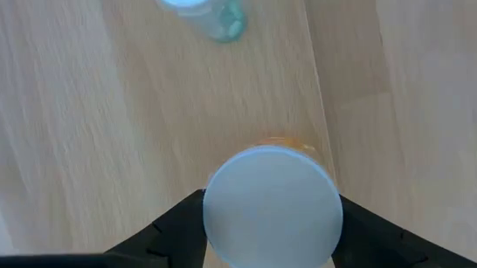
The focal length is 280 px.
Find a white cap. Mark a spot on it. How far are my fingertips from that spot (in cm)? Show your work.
Where the fingertips would meet: at (271, 206), depth ≈ 11.0 cm
White cap: at (273, 203), depth ≈ 8.7 cm
Forward = object depth - fingertip depth = 8.7 - 11.0 = -2.3 cm
Right of the fingertips ≈ -0.2 cm
Down from the fingertips ≈ -0.5 cm
Total distance = √(forward² + right² + down²) = √((-2.3)² + (-0.2)² + (-0.5)²) = 2.4 cm
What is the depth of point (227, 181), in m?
0.09
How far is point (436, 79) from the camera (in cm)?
18.3
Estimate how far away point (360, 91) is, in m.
0.19
